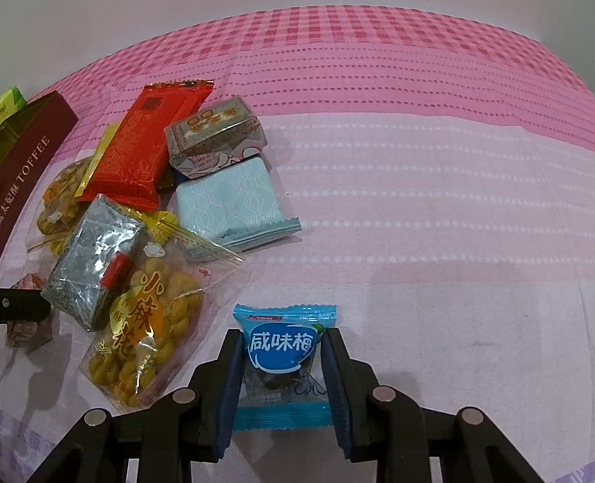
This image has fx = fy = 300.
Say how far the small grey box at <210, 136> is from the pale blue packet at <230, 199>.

About 1.4 inches, straight-line.

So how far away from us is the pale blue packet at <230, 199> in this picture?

6.0 inches from the camera.

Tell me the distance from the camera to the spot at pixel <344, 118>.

Around 7.8 inches.

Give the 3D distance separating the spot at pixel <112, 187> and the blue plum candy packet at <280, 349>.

About 5.6 inches, straight-line.

